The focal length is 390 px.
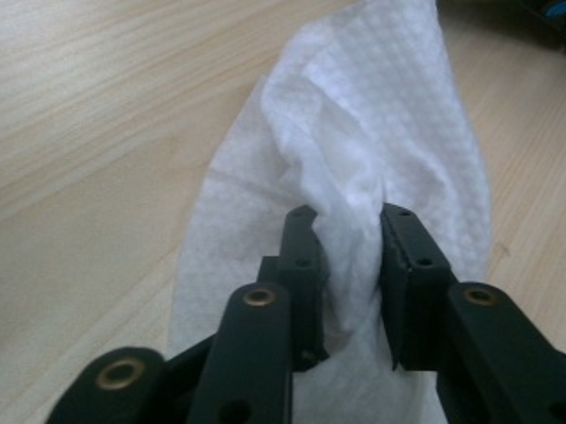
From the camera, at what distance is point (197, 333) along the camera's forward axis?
0.296 feet

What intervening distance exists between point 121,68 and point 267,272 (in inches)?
4.30

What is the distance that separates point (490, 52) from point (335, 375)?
0.186m

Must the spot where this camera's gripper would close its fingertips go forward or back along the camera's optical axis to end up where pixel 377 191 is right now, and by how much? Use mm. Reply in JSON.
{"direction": "back", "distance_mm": 18}

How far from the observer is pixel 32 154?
0.394ft

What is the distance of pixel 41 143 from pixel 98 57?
0.140 feet

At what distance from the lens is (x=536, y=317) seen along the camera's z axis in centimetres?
11.5

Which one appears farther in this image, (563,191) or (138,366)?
(563,191)

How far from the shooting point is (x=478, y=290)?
6.4 centimetres

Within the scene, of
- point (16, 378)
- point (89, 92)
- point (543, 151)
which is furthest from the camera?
point (543, 151)

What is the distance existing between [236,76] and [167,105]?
30mm

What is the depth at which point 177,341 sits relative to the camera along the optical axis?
93mm

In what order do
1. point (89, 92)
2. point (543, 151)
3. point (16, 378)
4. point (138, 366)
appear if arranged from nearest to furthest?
point (138, 366), point (16, 378), point (89, 92), point (543, 151)

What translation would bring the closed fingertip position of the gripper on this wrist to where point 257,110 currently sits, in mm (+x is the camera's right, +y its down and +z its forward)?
(-26, -41, 14)

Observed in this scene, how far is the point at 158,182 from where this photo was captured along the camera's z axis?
12.1cm

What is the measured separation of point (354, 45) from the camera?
0.105m

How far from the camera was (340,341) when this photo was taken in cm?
8.3

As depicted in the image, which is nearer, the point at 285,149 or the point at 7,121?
the point at 285,149

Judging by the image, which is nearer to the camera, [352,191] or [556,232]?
[352,191]

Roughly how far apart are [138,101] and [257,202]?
0.066m

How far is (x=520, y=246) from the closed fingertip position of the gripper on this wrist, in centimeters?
6.7

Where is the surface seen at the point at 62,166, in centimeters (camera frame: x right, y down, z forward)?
(-6.6, -1.3, 11.9)

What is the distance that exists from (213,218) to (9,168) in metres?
0.064

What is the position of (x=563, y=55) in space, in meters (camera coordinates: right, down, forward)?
(0.154, -0.086, 0.198)

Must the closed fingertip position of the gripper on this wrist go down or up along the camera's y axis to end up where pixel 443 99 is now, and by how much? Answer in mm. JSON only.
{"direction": "up", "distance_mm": 39}

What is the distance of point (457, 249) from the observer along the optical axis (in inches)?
3.92

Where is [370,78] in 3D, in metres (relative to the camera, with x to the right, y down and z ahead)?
(0.025, -0.038, 0.106)
